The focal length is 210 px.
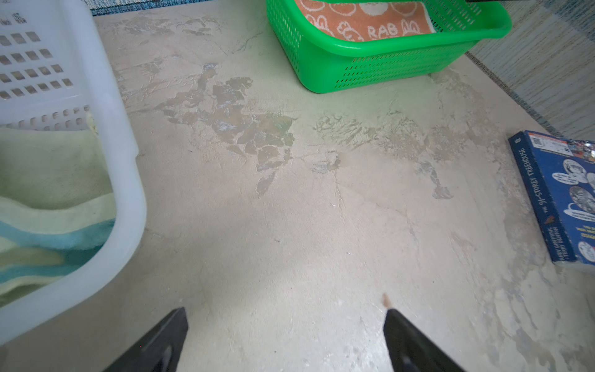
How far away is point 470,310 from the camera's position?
230 millimetres

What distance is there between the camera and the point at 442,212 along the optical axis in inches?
10.85

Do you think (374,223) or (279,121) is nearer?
(374,223)

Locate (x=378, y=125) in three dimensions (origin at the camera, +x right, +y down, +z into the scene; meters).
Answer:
(0.141, -0.078, 0.318)

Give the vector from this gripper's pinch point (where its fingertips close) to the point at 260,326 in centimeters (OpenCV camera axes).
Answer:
(-2.3, 7.4, 9.5)

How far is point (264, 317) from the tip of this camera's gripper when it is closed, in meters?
0.12

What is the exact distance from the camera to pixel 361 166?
281 millimetres

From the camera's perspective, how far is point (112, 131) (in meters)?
0.12

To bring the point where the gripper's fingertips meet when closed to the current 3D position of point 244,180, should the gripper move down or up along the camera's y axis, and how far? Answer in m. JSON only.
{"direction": "up", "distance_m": 0.050}

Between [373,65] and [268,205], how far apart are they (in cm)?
22.4

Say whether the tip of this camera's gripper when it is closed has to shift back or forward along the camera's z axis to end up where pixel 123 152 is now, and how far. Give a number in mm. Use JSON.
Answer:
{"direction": "forward", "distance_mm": 28}

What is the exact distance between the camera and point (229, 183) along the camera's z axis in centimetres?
23.8

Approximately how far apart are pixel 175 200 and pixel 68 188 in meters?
0.10

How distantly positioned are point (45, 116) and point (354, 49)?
344 mm

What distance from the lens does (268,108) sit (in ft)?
0.96

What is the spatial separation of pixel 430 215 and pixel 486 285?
91mm

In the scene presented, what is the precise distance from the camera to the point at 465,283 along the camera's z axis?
24.2 cm

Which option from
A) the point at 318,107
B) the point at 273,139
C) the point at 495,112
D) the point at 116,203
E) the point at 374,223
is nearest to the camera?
the point at 116,203

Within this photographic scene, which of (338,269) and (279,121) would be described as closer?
(338,269)

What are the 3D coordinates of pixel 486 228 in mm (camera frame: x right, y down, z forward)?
(268, 61, 278)

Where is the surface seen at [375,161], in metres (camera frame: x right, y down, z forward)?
(0.124, -0.024, 0.289)

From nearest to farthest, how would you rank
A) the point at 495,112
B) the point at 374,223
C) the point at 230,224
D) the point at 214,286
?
the point at 214,286 < the point at 230,224 < the point at 374,223 < the point at 495,112

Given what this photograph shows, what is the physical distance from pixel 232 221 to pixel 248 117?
0.13 meters

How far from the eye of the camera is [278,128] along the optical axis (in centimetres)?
28.1

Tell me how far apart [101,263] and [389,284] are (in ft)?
0.81

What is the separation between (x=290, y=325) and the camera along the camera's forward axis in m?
0.19
